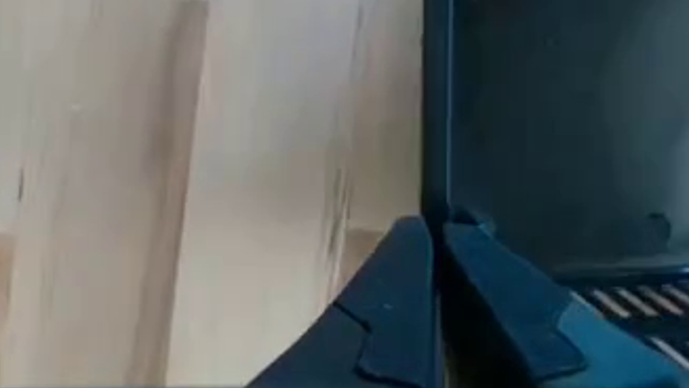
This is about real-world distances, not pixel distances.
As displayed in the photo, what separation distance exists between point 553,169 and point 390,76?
49 mm

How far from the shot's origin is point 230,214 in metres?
0.186

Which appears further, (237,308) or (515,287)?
(237,308)

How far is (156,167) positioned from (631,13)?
131 mm

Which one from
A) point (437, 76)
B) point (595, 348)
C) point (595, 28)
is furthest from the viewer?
point (595, 28)

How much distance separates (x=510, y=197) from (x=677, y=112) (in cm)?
5.1

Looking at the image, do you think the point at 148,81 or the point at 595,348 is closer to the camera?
the point at 595,348

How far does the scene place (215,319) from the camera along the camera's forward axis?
189 millimetres

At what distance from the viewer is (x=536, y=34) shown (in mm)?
171

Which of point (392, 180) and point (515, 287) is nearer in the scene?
point (515, 287)

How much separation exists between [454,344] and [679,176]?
11.9 centimetres

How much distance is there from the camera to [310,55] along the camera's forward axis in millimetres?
180

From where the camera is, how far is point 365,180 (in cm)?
18.5

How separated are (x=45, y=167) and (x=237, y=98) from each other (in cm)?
5.4

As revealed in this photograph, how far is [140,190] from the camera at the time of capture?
185mm

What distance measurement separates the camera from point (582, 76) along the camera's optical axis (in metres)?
0.174

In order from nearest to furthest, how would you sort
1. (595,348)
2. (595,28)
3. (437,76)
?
(595,348)
(437,76)
(595,28)

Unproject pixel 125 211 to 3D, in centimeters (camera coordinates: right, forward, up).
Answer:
(-5.8, 18.6, -0.4)

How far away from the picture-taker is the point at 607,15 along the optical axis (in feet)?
0.564

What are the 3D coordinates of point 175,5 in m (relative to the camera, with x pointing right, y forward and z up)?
(-0.044, 0.179, 0.050)

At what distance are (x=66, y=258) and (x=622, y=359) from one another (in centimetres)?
15.8

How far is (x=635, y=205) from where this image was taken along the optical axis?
0.180m

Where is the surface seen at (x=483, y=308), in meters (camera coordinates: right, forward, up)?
(0.016, 0.078, -0.013)
